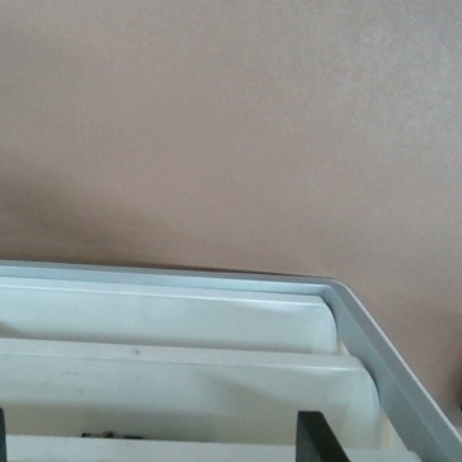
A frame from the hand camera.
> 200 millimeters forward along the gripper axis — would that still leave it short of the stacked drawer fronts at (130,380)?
no
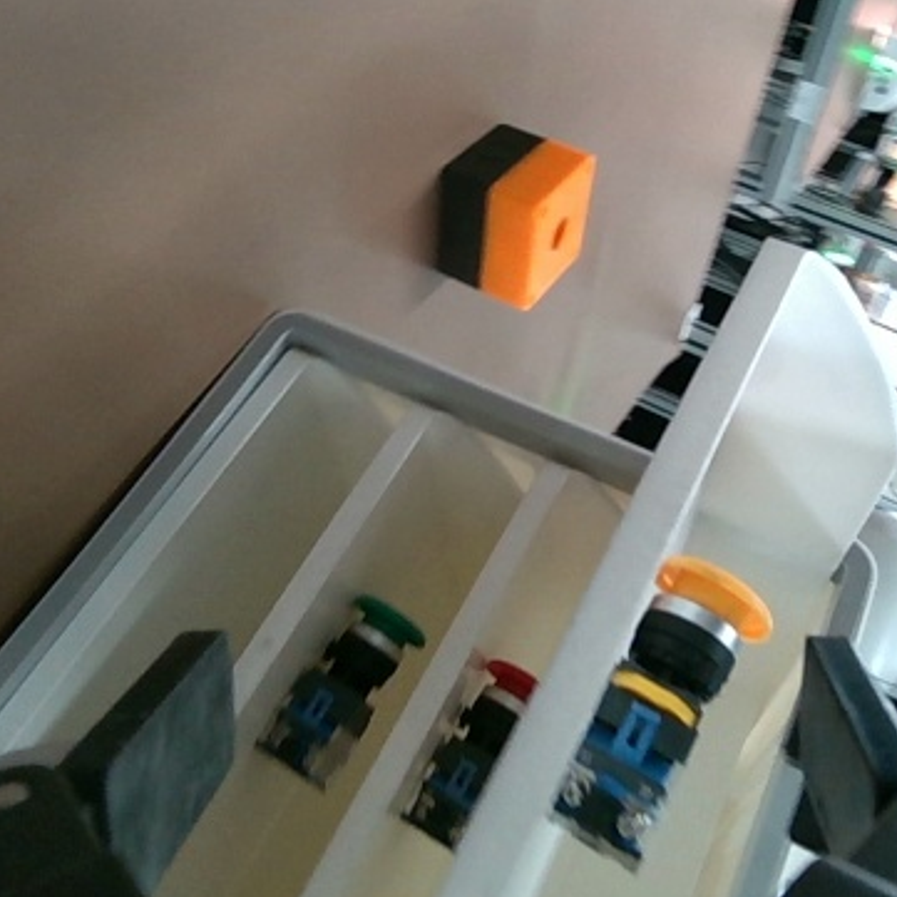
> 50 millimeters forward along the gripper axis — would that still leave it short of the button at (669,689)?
yes
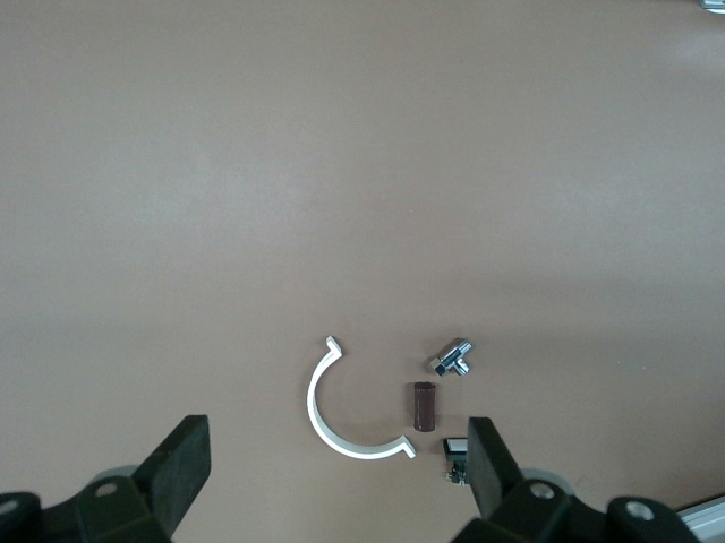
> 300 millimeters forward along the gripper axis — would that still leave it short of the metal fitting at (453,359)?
yes
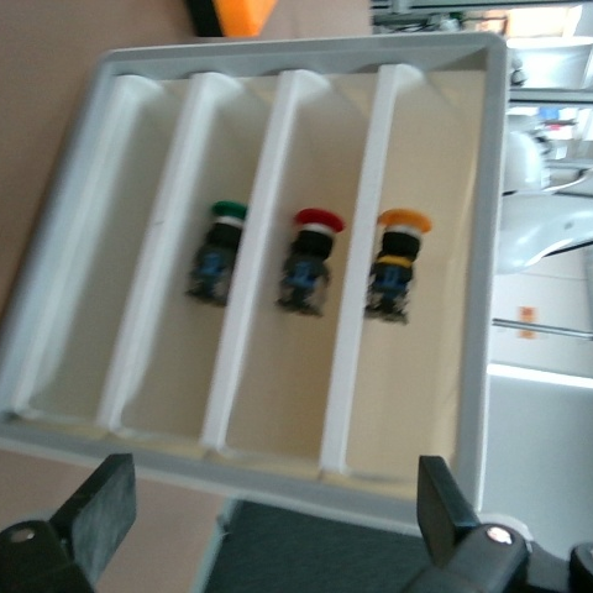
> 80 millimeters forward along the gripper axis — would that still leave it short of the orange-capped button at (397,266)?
yes
